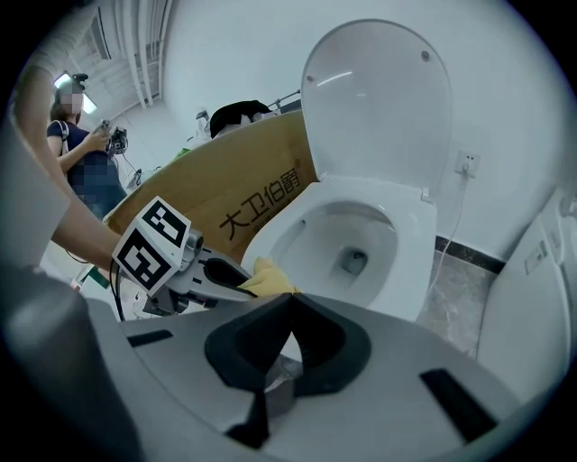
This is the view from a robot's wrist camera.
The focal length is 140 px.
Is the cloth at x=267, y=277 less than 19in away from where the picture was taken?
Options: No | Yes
Yes
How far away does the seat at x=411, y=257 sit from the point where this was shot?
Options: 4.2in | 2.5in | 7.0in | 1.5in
7.0in
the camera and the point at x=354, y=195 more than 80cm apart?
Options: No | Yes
No
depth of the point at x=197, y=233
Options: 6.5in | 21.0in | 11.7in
6.5in
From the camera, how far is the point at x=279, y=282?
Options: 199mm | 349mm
199mm
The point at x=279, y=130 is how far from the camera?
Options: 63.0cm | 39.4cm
39.4cm
